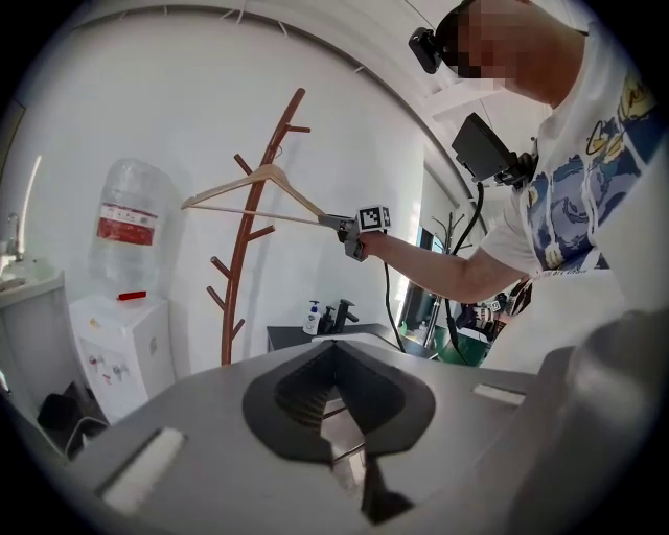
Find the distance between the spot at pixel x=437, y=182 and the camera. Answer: About 175.6 centimeters from the camera.
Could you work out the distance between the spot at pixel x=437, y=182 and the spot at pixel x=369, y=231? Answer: Approximately 212.5 centimeters.
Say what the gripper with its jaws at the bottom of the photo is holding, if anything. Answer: That gripper isn't holding anything.
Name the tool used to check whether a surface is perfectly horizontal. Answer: A spirit level
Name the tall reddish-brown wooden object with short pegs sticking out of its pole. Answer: A coat rack
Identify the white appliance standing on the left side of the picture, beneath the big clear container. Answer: It is a water dispenser.
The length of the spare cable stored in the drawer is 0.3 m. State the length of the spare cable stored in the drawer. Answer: The spare cable is 0.3 m long.
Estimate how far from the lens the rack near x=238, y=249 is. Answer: It's about 38.9 centimeters away.
